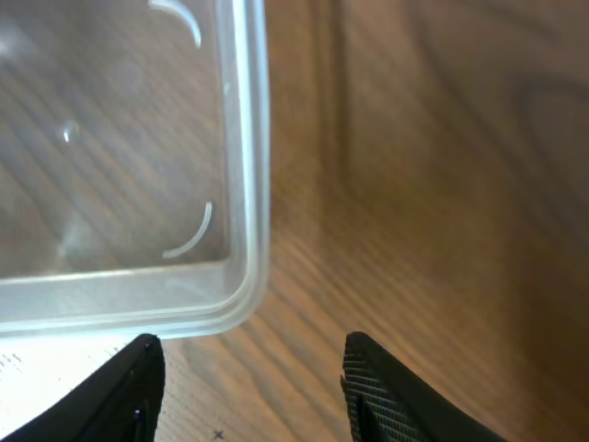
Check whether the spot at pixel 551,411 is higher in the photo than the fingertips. No.
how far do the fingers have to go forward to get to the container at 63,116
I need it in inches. Looking down the gripper's axis, the fingertips are behind the container at 63,116 by 6.0in.
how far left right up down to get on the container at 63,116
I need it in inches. Relative to where the gripper currently aims, the container at 63,116 lies 4.1in left and 1.3in up.
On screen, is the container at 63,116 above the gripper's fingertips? Yes.
